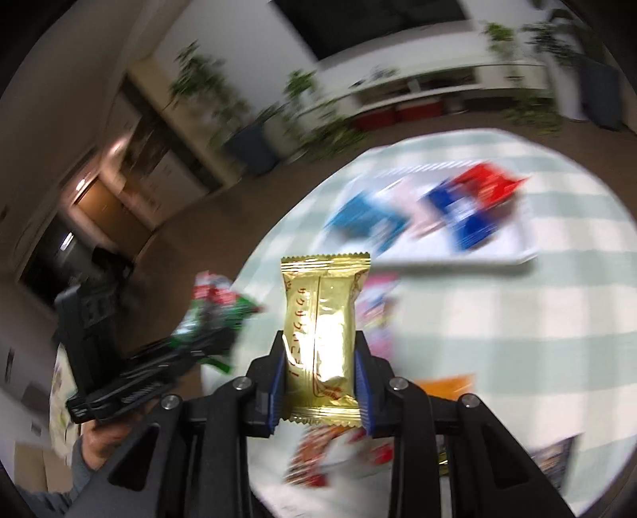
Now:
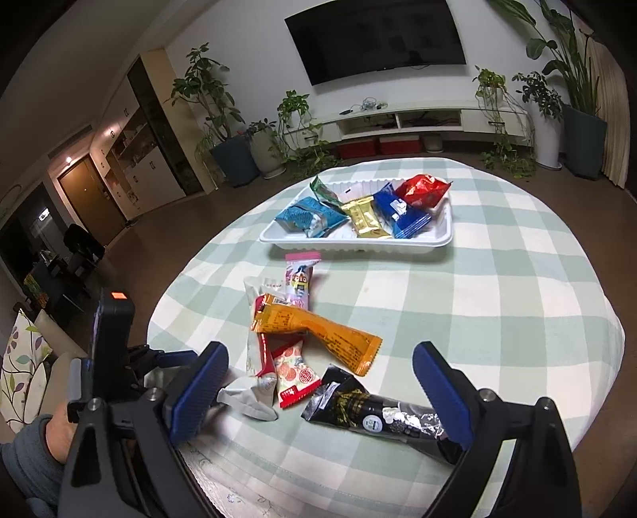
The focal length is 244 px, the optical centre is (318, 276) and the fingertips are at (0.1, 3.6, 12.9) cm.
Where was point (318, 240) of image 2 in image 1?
[387, 257]
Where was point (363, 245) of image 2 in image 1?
[441, 261]
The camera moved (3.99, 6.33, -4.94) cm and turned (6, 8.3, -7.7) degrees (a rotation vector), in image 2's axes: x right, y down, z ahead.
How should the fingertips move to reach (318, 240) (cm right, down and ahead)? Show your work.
Same point in image 1: (387, 257)
Lens distortion: small
Without the rotation = (387, 257) rotated by (-6, -8.3, 7.7) degrees = (350, 290)
Shift in y = 290 − 240 = 50 px
Pixels from centre = 290 − 276 = 14 px
Depth = (focal length × move down − pixels from centre × move ahead) / shift = (244 × 6.33 − 14 × (-4.94)) / 50 = (1544.52 − (-69.16)) / 50 = 1613.68 / 50 = 32.3 cm
Right of the camera = (x − centre x) × depth / focal length = (318 − 318) × 32.3 / 244 = 0.0 cm
Down from the camera = (y − centre y) × depth / focal length = (240 − 276) × 32.3 / 244 = -4.8 cm
From the fingertips = (right, down, depth) − fingertips = (0.0, -4.8, 32.3) − (0.1, 3.6, 12.9) = (-0.1, -8.4, 19.4) cm
If I closed now, would that point be between the fingertips? no
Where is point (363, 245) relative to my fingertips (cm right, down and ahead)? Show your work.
Same point in image 1: (441, 261)
Lens distortion: small
Without the rotation = (441, 261) rotated by (-6, -8.3, 7.7) degrees = (399, 300)
Shift in y = 300 − 245 = 55 px
Pixels from centre = 300 − 276 = 24 px
Depth = (focal length × move down − pixels from centre × move ahead) / shift = (244 × 6.33 − 24 × (-4.94)) / 55 = (1544.52 − (-118.56)) / 55 = 1663.08 / 55 = 30.2 cm
Right of the camera = (x − centre x) × depth / focal length = (363 − 318) × 30.2 / 244 = 5.6 cm
Down from the camera = (y − centre y) × depth / focal length = (245 − 276) × 30.2 / 244 = -3.8 cm
From the fingertips = (right, down, depth) − fingertips = (5.6, -3.8, 30.2) − (0.1, 3.6, 12.9) = (5.5, -7.4, 17.3) cm
If I closed now, would that point be between the fingertips? no
